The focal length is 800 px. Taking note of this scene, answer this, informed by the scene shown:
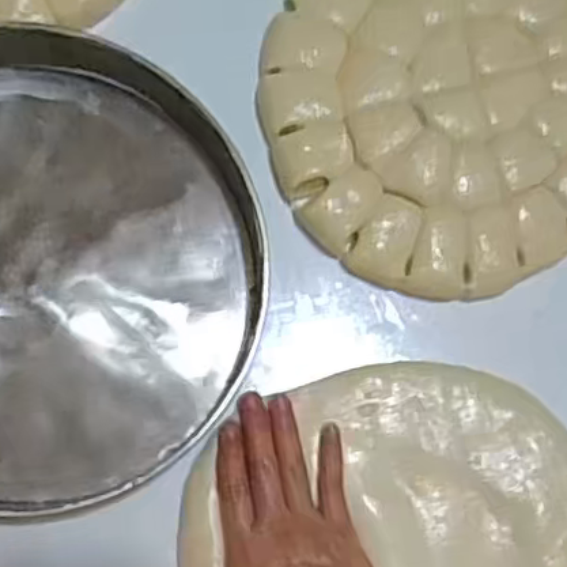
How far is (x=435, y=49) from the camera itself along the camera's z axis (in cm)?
62.2

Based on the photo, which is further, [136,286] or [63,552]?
[136,286]

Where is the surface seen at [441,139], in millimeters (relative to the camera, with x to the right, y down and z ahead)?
(114, -102, 605)

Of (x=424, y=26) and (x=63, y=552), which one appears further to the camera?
(x=424, y=26)

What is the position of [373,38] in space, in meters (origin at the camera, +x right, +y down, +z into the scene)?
(0.065, -0.175, 0.621)

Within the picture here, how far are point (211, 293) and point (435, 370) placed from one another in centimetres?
17.1

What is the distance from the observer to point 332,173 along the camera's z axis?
1.949ft

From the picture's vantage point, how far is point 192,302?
0.590 m

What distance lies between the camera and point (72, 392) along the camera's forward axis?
1.855ft

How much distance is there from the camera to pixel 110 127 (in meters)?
0.600

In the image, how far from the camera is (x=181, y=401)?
571 millimetres

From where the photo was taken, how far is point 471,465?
0.557m

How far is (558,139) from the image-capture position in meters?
0.616

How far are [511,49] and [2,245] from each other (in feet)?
1.304

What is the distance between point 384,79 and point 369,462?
279 mm

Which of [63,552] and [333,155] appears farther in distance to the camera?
[333,155]

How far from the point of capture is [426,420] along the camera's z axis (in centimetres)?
56.3

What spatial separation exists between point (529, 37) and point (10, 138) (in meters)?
0.387

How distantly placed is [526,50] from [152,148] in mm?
286

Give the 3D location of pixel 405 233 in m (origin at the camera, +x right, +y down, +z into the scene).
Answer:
(0.088, -0.034, 0.594)

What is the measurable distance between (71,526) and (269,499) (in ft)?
0.455
